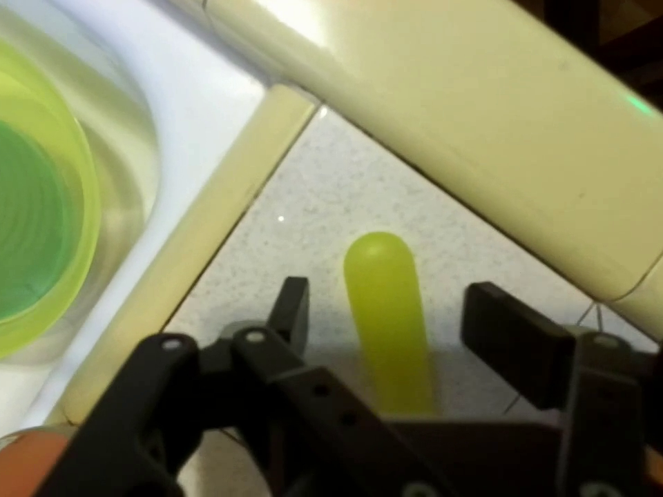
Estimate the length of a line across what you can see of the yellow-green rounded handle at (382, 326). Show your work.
Actual size ≈ 2.1 cm
Endpoints: (358, 331), (423, 319)
Size in pixels = √((423 − 358)² + (331 − 319)²) = 66 px
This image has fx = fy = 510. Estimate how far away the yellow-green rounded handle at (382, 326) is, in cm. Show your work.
Distance = focal length × actual size / size in pixels = 510 × 2.1 / 66 = 16.2 cm
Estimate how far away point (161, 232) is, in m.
0.185
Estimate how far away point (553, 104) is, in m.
0.147
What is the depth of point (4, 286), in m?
0.298
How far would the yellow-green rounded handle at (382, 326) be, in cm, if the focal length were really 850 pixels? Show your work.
Distance = focal length × actual size / size in pixels = 850 × 2.1 / 66 = 27.0 cm
